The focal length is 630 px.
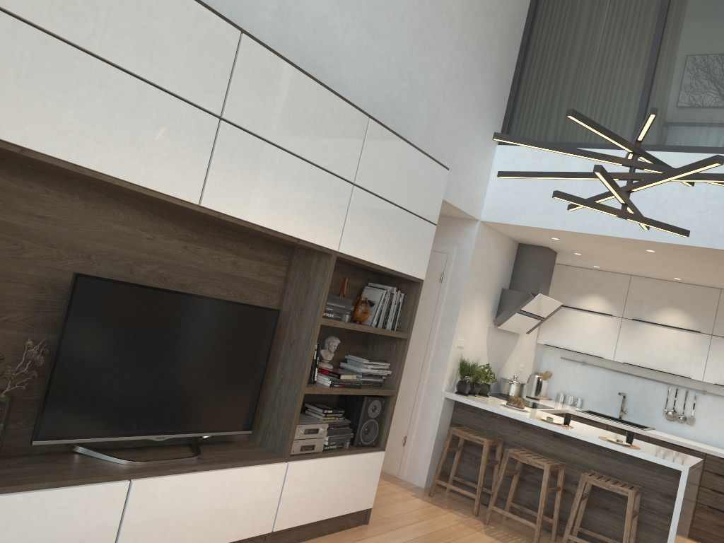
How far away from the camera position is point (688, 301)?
6.41 m

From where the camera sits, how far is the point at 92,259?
268 centimetres

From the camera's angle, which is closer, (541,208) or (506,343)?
(541,208)

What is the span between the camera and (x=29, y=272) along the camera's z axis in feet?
8.13

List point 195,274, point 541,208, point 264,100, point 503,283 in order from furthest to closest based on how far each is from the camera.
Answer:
point 503,283 > point 541,208 > point 195,274 > point 264,100

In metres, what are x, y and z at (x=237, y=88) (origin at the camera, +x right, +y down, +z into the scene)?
(-0.54, -0.80, 2.74)

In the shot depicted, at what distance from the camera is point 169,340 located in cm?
290

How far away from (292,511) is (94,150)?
2257mm

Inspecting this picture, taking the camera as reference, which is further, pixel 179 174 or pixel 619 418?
pixel 619 418

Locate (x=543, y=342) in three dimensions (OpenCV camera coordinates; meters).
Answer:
(2.08, 0.81, 7.18)

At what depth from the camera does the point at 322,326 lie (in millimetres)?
4008

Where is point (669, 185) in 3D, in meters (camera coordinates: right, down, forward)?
(2.33, -0.65, 4.74)

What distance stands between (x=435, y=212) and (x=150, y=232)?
2.03 metres

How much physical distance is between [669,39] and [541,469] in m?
3.61

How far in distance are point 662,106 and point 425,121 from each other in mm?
1917

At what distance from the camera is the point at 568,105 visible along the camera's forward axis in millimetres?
5357

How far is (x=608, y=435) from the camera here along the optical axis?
5137 millimetres

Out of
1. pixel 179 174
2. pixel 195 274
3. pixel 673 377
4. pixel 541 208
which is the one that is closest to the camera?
pixel 179 174

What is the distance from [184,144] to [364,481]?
253 cm

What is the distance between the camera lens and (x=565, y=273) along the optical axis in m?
7.17

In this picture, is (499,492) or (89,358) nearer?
(89,358)

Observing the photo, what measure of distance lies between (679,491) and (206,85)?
4.07m

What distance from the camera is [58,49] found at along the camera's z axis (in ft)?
6.92
